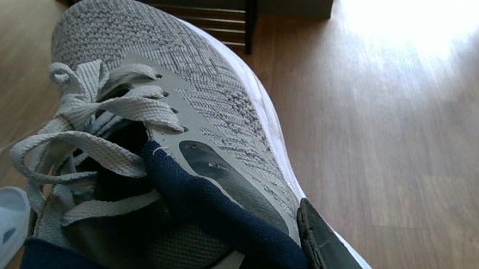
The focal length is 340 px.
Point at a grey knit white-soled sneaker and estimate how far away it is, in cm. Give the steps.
Pixel: (156, 103)
Endpoints: (16, 167), (279, 164)
Apparent size = sqrt((279 - 16)^2 + (167 - 164)^2) = 263 px
Physical size: about 8.7 cm
Distance = focal length * physical size / apparent size = 340 * 8.7 / 263 = 11.2 cm
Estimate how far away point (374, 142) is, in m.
0.79
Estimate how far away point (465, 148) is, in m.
0.80
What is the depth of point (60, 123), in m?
0.11
